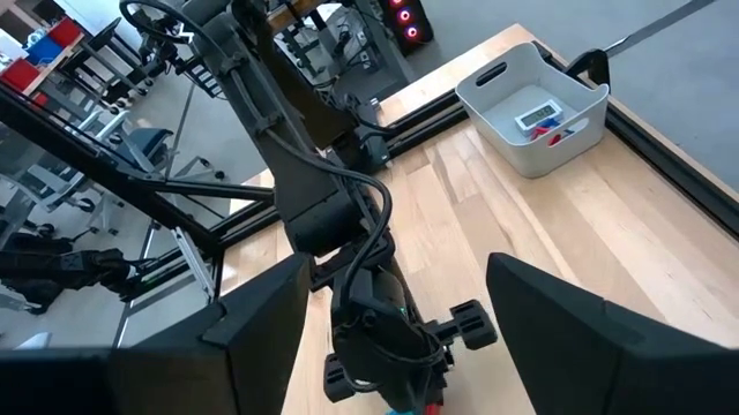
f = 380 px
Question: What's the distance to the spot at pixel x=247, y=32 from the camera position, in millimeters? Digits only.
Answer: 338

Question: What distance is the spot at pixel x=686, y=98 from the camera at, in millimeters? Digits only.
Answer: 1381

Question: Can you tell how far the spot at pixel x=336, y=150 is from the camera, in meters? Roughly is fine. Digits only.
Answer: 0.69

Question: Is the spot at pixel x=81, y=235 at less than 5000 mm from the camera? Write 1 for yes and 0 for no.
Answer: 1

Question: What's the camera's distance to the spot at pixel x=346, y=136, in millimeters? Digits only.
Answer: 667

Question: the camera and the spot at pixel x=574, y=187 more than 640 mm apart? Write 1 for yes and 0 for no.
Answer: 0

